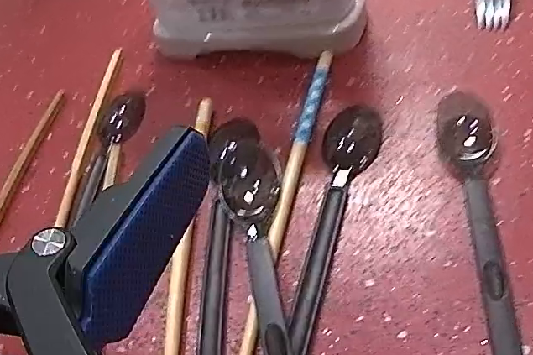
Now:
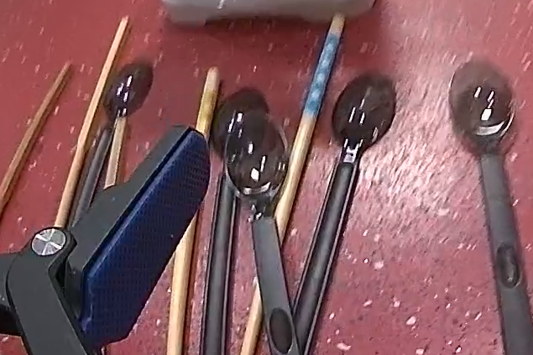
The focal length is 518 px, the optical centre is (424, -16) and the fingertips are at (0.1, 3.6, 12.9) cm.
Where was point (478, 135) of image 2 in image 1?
[462, 161]
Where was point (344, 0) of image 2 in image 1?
[331, 36]
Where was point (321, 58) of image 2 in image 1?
[311, 90]
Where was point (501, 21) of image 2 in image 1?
[482, 56]
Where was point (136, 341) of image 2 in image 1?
out of view
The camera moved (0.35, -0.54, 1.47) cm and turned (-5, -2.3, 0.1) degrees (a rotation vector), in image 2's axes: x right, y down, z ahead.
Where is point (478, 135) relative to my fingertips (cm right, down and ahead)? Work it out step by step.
In image 1: (462, 161)
Lens distortion: too large to triangulate
Estimated depth ~ 23.8 cm
Right of the camera ~ 2.6 cm
Down from the camera ~ 7.2 cm
Offset = (right, down, depth) - fingertips = (2.6, 7.2, 23.8) - (0.1, 3.6, 12.9) = (2.5, 3.6, 10.9) cm
Between the fingers? no
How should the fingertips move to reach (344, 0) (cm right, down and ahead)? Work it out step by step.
In image 1: (331, 36)
Lens distortion: too large to triangulate
Estimated depth ~ 31.3 cm
Right of the camera = (x - centre x) * depth / focal length = (344 - 424) * 31.3 / 518 = -4.8 cm
Down from the camera = (y - centre y) * depth / focal length = (0 - (-16)) * 31.3 / 518 = 1.0 cm
Offset = (right, down, depth) - fingertips = (-4.8, 1.0, 31.3) - (0.1, 3.6, 12.9) = (-4.9, -2.6, 18.4) cm
Between the fingers? no
